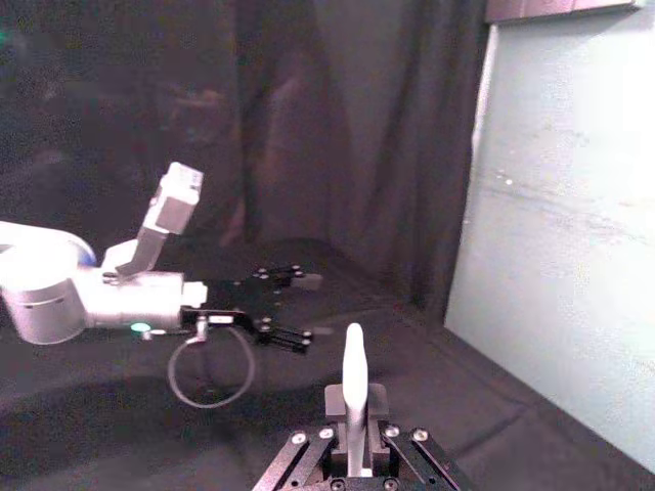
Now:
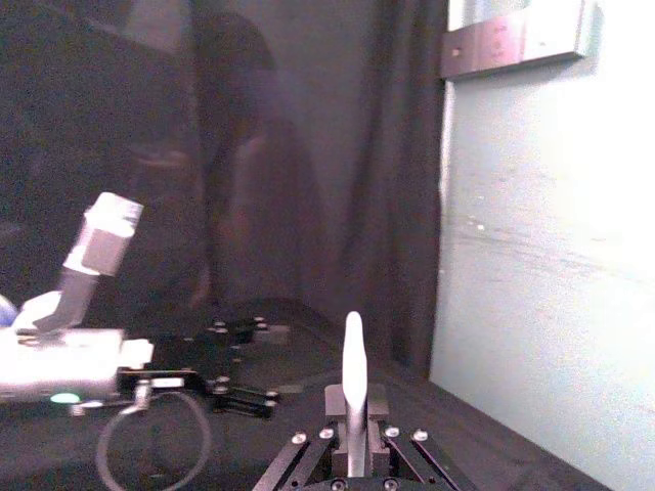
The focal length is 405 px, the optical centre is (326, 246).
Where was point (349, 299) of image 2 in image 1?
[375, 241]
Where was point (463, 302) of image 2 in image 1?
[484, 252]
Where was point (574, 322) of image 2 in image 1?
[589, 280]
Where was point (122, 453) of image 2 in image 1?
[180, 371]
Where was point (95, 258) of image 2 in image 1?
[167, 220]
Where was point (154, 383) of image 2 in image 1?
[210, 319]
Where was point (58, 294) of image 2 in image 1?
[134, 245]
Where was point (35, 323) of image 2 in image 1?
[116, 268]
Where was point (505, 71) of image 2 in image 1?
[554, 19]
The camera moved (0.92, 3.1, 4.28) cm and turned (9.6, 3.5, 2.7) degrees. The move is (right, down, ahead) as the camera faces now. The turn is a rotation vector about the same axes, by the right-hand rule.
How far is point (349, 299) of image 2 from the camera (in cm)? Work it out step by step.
In image 1: (375, 241)
Lens distortion: small
Corrected for the turn = (375, 241) rotated by (-9.6, -3.5, -2.7) degrees = (352, 307)
Disparity in y = 307 - 299 = 8 px, too small to triangulate
Estimated depth ≈ 91.8 cm
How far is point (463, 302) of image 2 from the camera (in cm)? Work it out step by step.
In image 1: (484, 252)
Lens distortion: small
Corrected for the turn = (484, 252) rotated by (-9.6, -3.5, -2.7) degrees = (460, 313)
Disparity in y = 313 - 302 = 11 px
Pixels from centre = 313 - 246 = 67 px
Depth = (focal length * move down - pixels from centre * move ahead) / disparity = (405 * 3.1 - 67 * 4.28) / 11 = (1255.5 - 286.76) / 11 = 968.74 / 11 = 88.1 cm
